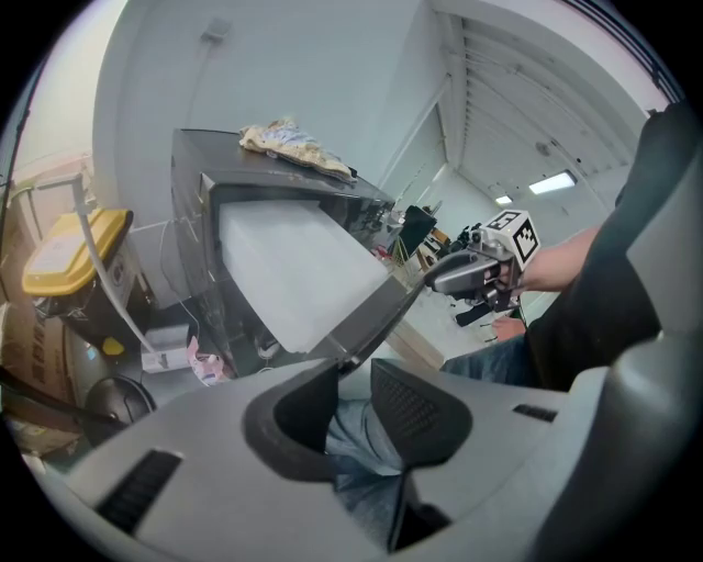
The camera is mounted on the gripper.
Input: distance from camera to pixel (483,333)?
Output: Looks like 3.08 m.
Input: Order pixel (446,341) and pixel (411,379) by distance to the camera: which is closest?
Output: It's pixel (411,379).
Input: Depth to pixel (456,332), please.
Output: Roughly 2.59 m.
Input: Which has more distance from the camera: pixel (348,184) or pixel (408,348)?
Output: Pixel (408,348) is the more distant one.
Input: Range to pixel (379,132)?
Output: Around 1.18 m.
